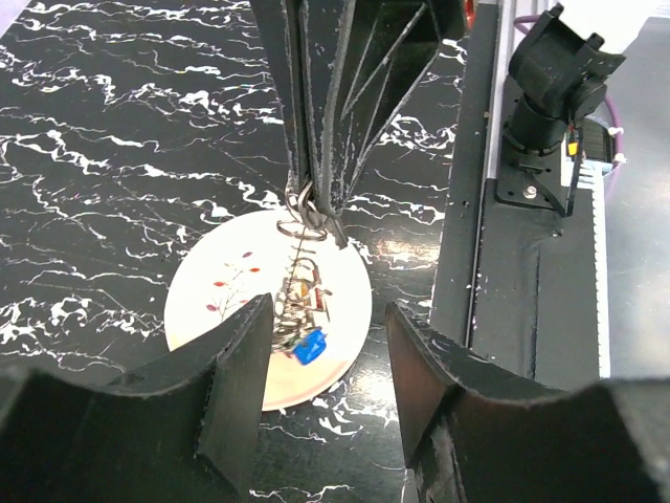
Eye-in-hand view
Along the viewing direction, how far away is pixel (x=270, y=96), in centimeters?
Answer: 54.6 cm.
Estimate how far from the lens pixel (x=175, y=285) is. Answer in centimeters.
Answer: 42.5 cm.
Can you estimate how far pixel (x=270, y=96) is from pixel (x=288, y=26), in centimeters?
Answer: 45.3 cm.
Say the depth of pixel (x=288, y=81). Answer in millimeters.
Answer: 132 mm.
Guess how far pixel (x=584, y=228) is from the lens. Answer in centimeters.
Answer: 44.0 cm.
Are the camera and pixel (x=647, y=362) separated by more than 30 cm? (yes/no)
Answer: Yes.
